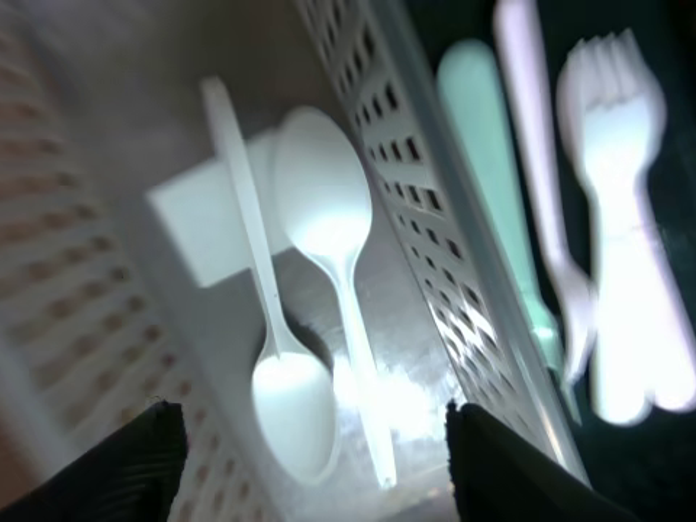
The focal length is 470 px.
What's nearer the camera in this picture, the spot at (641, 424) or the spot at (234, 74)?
the spot at (234, 74)

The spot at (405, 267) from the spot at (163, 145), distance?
11.0 centimeters

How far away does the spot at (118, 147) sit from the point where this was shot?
18.0 centimeters

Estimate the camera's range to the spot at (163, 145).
18.2 centimeters

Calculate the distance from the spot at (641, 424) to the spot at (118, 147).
25.4 centimeters

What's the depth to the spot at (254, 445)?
21.4 centimeters

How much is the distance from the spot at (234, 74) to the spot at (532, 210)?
12.9 centimeters

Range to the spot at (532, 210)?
19.3 centimeters

